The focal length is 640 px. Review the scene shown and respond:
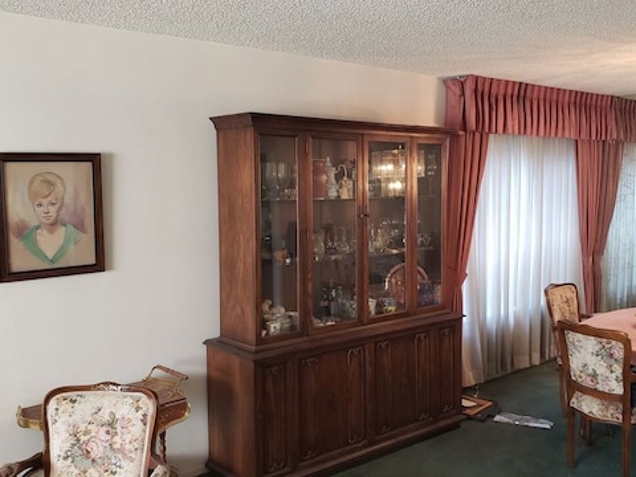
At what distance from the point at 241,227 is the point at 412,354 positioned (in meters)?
1.35

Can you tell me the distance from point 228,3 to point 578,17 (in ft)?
4.97

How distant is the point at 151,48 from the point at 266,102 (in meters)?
0.68

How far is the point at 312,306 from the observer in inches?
132

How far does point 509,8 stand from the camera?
2.60m

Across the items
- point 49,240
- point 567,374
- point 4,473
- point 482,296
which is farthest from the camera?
point 482,296

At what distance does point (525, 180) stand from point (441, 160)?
4.84 ft

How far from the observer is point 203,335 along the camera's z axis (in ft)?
11.1

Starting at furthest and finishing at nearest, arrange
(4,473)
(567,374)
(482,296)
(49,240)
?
(482,296)
(567,374)
(49,240)
(4,473)

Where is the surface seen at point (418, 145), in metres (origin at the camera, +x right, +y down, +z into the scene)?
(0.60, -0.56, 3.77)

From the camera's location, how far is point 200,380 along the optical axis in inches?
133

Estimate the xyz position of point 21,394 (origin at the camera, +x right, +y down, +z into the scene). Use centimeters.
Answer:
(-129, 68, 282)

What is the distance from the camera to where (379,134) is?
3548 mm

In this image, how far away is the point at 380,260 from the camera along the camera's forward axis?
3.71m

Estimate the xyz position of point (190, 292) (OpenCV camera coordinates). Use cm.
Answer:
(-66, 28, 333)

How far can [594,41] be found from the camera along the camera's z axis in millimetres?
3220

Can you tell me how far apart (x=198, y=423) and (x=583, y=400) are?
2046mm

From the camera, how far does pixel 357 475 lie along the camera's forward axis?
11.2 feet

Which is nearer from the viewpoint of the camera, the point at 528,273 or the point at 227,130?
the point at 227,130

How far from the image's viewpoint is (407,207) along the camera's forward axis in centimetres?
375

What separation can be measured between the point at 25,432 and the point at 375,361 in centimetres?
179

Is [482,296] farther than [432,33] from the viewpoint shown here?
Yes

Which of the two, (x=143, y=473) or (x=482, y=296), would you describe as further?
(x=482, y=296)
